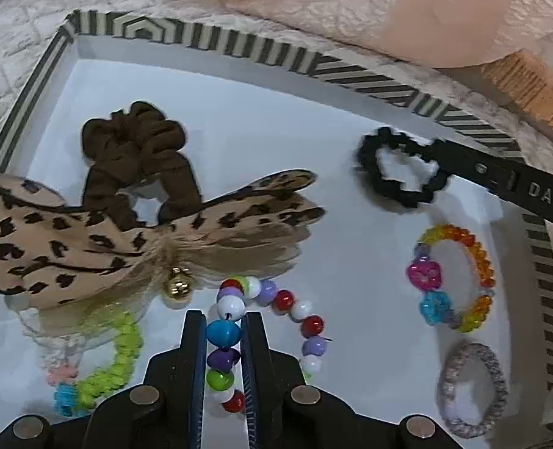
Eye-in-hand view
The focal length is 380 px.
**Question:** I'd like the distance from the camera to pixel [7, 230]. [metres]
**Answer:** 0.106 metres

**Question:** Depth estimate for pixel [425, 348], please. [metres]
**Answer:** 0.188 metres

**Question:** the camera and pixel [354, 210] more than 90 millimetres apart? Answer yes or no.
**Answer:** Yes

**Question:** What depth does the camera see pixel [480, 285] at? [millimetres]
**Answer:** 221 millimetres

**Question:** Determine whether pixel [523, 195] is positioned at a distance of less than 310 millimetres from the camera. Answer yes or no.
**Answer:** Yes

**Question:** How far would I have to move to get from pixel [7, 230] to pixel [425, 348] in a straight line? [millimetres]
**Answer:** 205 millimetres

